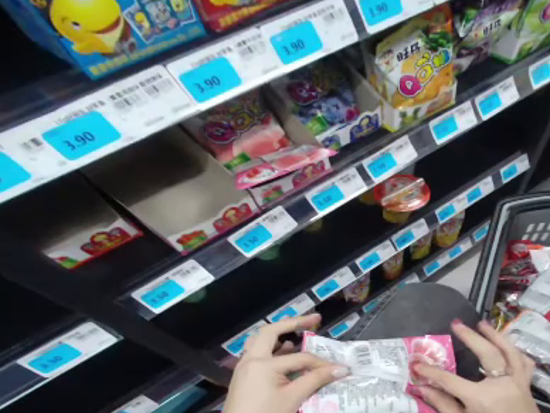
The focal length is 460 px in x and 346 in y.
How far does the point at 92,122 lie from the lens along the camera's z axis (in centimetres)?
36.9

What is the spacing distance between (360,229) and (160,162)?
1.042ft

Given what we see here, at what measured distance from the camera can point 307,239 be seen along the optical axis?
77.8 centimetres

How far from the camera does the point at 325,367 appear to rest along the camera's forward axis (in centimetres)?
32.6

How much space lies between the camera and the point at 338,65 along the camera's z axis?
1.972 ft

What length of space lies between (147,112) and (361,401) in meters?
0.31

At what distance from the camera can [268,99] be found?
0.58 m

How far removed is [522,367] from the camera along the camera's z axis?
0.30 m

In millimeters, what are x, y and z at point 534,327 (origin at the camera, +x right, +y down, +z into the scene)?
(348, 201, 538)

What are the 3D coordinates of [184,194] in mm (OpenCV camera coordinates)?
(-101, -13, 602)

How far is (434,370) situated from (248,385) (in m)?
0.15

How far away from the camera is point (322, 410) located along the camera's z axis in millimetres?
307

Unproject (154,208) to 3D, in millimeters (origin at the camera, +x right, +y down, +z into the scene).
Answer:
(-133, 9, 592)

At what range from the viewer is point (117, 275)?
0.57 meters

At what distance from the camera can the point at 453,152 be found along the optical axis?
0.87 m
